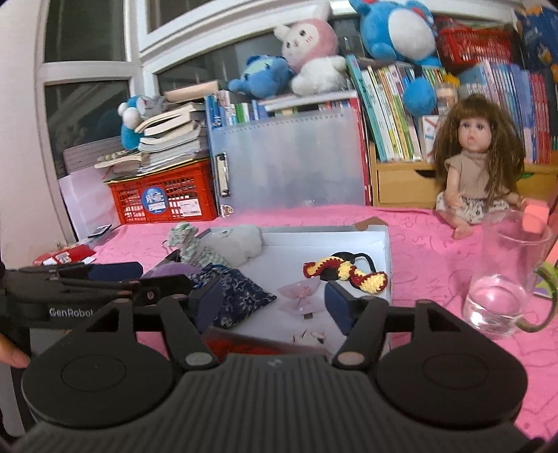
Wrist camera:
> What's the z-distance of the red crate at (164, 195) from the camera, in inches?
Maybe 25.7 in.
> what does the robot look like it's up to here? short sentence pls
It seems to be reaching toward a tray of small soft items, perhaps to pick or sort them.
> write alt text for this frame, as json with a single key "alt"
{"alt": "Black robot gripper in front of a white tray of soft items on a pink surface, with books, plush toys and a doll behind"}
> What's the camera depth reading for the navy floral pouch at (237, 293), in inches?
That's 10.3 in.
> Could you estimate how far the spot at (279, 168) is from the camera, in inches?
Roughly 21.7 in.
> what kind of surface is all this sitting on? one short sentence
It's all on a pink tabletop or cloth with shelves of books and toys behind it.
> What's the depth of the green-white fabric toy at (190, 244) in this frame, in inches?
Its depth is about 13.4 in.
